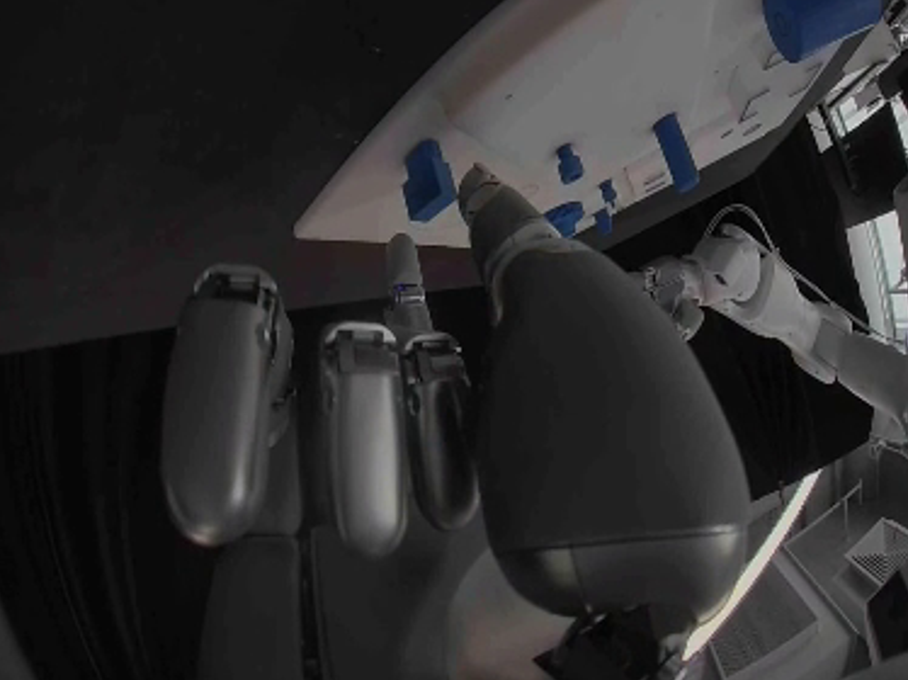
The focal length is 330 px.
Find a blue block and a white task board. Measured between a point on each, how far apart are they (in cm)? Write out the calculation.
Blue block: pixel (430, 188), depth ≈ 13.6 cm
White task board: pixel (656, 15), depth ≈ 8.6 cm
Gap in the image plane ≈ 9.0 cm
Depth gap = 13.6 − 8.6 = 5.0 cm
Total distance = √(gap in the image plane² + depth gap²) = √(9.0² + 5.0²) = 10.3 cm
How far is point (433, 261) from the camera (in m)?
0.32
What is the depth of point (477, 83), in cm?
10.2
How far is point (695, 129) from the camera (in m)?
0.24
